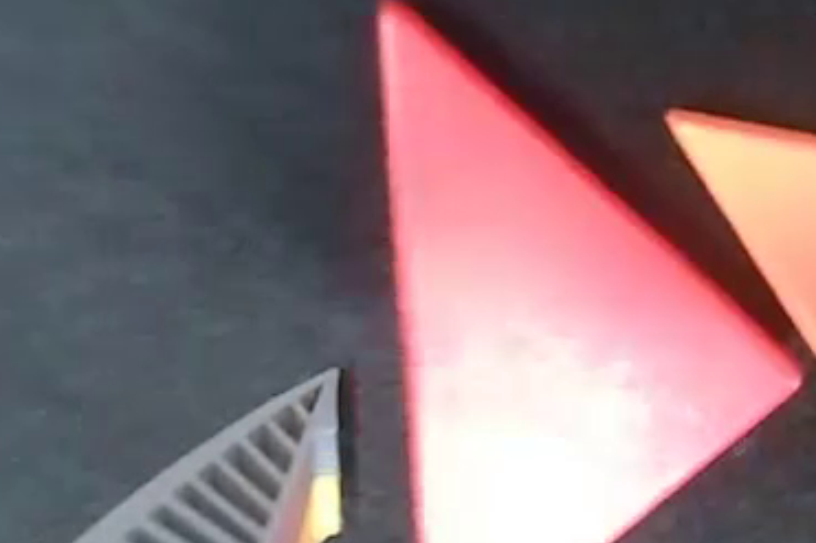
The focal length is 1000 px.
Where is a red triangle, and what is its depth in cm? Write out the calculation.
Location: (535, 372)
Edge pixels: (404, 341), (746, 314)
Size in the image = √((746 − 404)² + (341 − 314)²) = 343 px
Real size ≈ 4.3 cm
Distance from the camera = focal length × real size / size in the image = 1000 × 4.3 / 343 = 12.5 cm
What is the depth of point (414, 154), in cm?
12.1
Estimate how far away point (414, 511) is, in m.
0.142
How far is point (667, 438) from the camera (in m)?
0.128
